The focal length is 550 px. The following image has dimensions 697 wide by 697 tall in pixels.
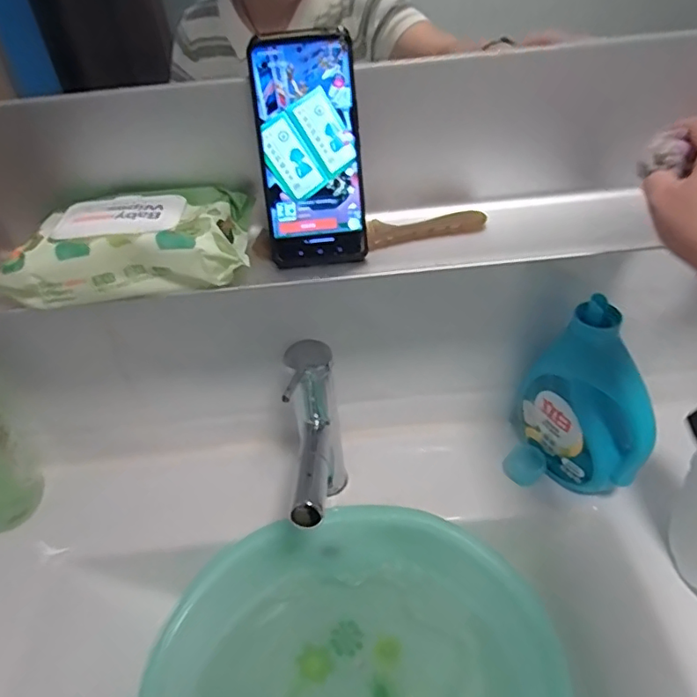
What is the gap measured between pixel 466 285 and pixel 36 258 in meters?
0.443

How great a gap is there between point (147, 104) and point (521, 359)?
48.2 cm

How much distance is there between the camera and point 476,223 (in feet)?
1.601

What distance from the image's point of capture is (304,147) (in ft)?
1.425

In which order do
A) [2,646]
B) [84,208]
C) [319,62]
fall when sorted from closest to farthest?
[319,62] < [84,208] < [2,646]

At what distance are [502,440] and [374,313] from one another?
0.739 feet

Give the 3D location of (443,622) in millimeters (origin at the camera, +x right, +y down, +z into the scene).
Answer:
(103, 298, 600)

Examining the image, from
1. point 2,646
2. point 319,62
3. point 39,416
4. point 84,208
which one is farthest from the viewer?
point 39,416

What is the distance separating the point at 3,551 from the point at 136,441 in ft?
0.609

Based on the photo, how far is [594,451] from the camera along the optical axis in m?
0.577

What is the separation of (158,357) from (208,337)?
0.066m

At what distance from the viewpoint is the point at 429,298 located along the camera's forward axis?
65.6 cm

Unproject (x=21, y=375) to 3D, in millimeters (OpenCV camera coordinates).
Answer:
(-372, 31, 626)

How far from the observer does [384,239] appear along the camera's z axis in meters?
0.482

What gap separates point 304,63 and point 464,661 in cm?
58.0

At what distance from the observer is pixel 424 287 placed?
0.651 m

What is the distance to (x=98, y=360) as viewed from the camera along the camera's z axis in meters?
0.646

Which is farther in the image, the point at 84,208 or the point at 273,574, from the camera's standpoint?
the point at 273,574

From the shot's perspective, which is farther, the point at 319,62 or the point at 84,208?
the point at 84,208

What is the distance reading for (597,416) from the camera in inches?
22.14

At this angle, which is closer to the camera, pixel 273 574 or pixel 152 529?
pixel 273 574

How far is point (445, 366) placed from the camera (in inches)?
27.13

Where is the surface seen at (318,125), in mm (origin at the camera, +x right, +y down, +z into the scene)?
(-24, -173, 429)
